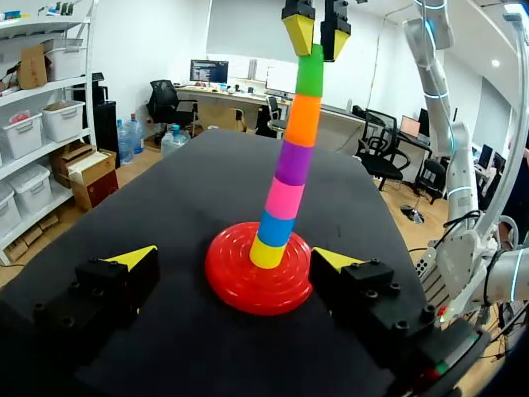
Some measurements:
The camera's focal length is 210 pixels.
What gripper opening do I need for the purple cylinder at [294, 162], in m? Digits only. 0.036
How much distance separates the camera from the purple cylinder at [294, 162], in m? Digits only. 0.220
